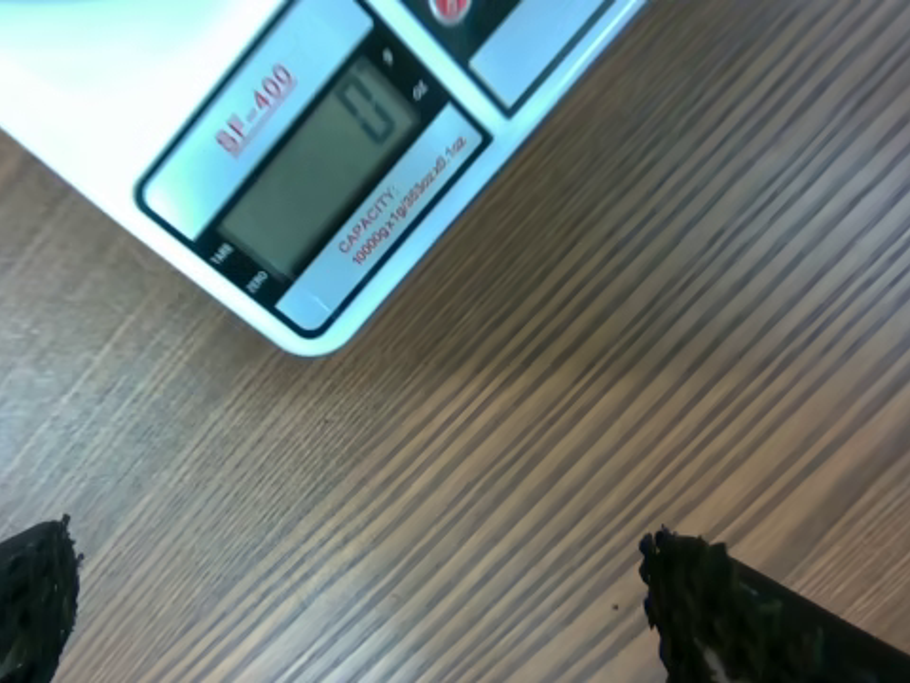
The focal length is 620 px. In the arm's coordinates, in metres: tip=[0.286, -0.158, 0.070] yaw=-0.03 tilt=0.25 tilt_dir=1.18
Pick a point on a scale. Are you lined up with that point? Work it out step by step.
Scale: pixel (285, 133)
Going straight down, the gripper lands at: (349, 394)
Error right in the image ≈ -0.016 m
Error up in the image ≈ 0.070 m
Image right, in the arm's axes = (cos(yaw), sin(yaw)) = (cos(-0.03), sin(-0.03)) = (1.000, -0.030)
Image up, in the arm's axes = (-sin(yaw), cos(yaw)) = (0.030, 1.000)
Move = error right × image right + error up × image up = -0.016 × (1.000, -0.030) + 0.070 × (0.030, 1.000) = (-0.014, 0.070) m
New position = tip + move = (0.286, -0.158) + (-0.014, 0.070) = (0.272, -0.088) m
Distance to move = √((-0.014)² + 0.070²) = 0.071 m
Lined up (within 0.02 m)? 0.071 ≥ 0.02, so no
